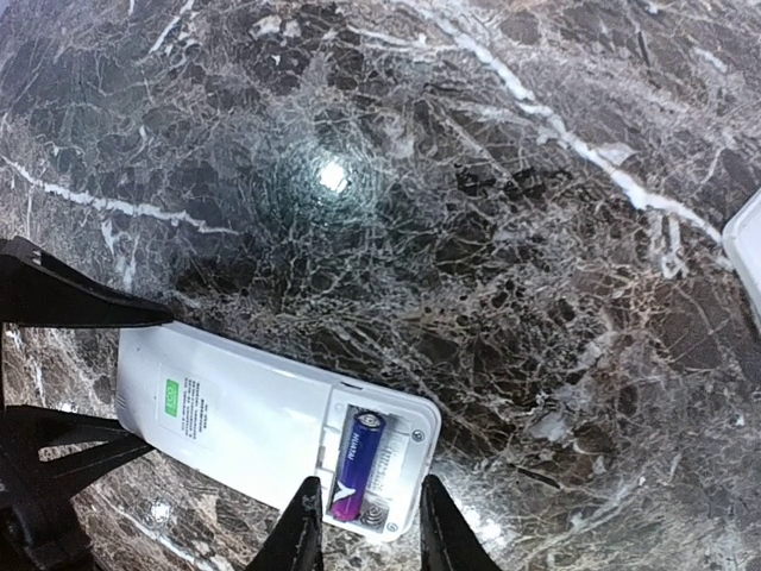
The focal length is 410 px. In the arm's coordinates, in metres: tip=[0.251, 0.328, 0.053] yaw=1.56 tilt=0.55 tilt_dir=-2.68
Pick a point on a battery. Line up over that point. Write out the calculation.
Battery: pixel (369, 425)
Going straight down, the gripper lands at: (397, 450)
Error right in the image: about -0.009 m
Error up in the image: about 0.009 m
Image right, in the arm's axes = (cos(yaw), sin(yaw)) = (cos(1.56), sin(1.56)) = (0.011, 1.000)
Image up, in the arm's axes = (-sin(yaw), cos(yaw)) = (-1.000, 0.011)
Move = error right * image right + error up * image up = -0.009 * (0.011, 1.000) + 0.009 * (-1.000, 0.011) = (-0.009, -0.009) m
Goal = tip + move = (0.251, 0.328) + (-0.009, -0.009) = (0.242, 0.319) m
Distance to move = sqrt((-0.009)^2 + (-0.009)^2) = 0.013 m
Lined up before the move (within 0.02 m)? 0.013 < 0.02, so yes
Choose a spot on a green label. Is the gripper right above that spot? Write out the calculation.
Green label: pixel (173, 389)
Going straight down, the gripper lands at: (397, 450)
Error right in the image: about -0.088 m
Error up in the image: about 0.013 m
Image right, in the arm's axes = (cos(yaw), sin(yaw)) = (cos(1.56), sin(1.56)) = (0.011, 1.000)
Image up, in the arm's axes = (-sin(yaw), cos(yaw)) = (-1.000, 0.011)
Move = error right * image right + error up * image up = -0.088 * (0.011, 1.000) + 0.013 * (-1.000, 0.011) = (-0.014, -0.088) m
Goal = tip + move = (0.251, 0.328) + (-0.014, -0.088) = (0.237, 0.240) m
Distance to move = sqrt((-0.014)^2 + (-0.088)^2) = 0.089 m
Lined up (within 0.02 m)? 0.089 >= 0.02, so no
